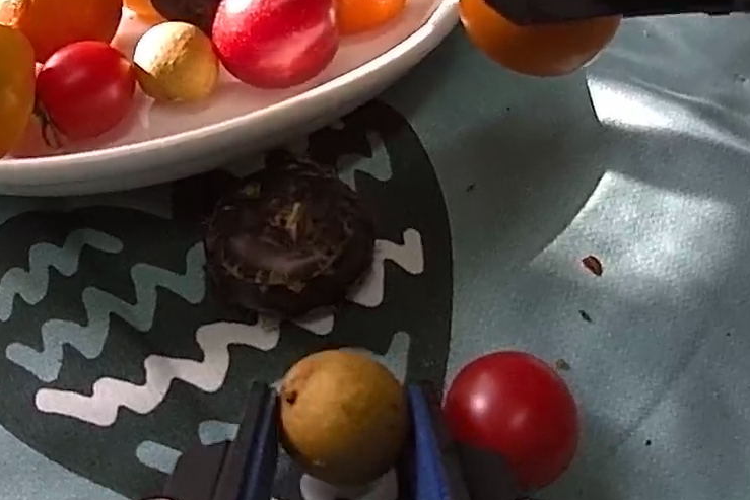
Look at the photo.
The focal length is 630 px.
Q: is the red tomato at (508,416) left or right of the dark wrinkled fruit at (289,237) in this picture?
Options: right | left
A: right
Q: Image-space vertical direction needed to move the small yellow-brown fruit at (341,429) onto the dark wrinkled fruit at (289,237): up or down?
Options: down | up
A: up
Q: Suppose the fingers open to 1.7cm. Is the dark wrinkled fruit at (289,237) narrow enough to slip between them?
Options: No | Yes
A: No
